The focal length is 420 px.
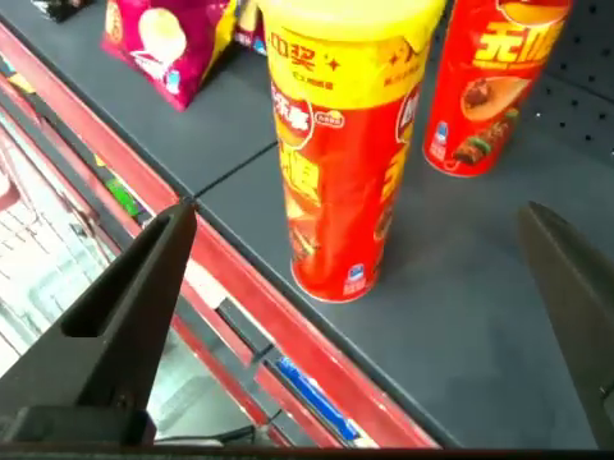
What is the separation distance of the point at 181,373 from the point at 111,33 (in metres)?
0.998

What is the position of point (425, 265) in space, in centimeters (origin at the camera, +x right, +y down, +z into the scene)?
(9.0, 2.7, 31.4)

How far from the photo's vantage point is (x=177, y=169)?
1.278ft

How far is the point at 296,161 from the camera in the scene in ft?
0.654

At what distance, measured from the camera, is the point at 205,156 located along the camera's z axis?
0.398 meters

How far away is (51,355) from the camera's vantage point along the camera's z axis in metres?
0.073

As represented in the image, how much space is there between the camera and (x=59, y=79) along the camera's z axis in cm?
46.7

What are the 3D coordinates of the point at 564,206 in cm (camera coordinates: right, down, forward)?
(21.6, -2.0, 34.2)

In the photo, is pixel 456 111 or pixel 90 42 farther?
pixel 90 42

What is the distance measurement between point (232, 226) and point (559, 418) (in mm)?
266

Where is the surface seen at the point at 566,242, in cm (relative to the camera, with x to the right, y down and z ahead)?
(6.3, 0.3, 9.8)

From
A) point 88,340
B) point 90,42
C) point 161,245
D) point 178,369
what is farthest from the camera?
point 178,369

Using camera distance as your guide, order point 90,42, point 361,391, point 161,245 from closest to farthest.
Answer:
1. point 161,245
2. point 361,391
3. point 90,42

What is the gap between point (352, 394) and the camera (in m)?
0.283

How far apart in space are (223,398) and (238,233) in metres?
0.952

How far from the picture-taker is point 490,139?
1.084 ft

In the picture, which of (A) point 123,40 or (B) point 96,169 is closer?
(A) point 123,40

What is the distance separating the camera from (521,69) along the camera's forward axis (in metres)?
0.280

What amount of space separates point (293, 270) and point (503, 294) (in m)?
0.154

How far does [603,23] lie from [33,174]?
45.63 inches

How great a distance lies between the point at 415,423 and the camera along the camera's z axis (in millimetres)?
254

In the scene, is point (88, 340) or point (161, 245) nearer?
point (88, 340)
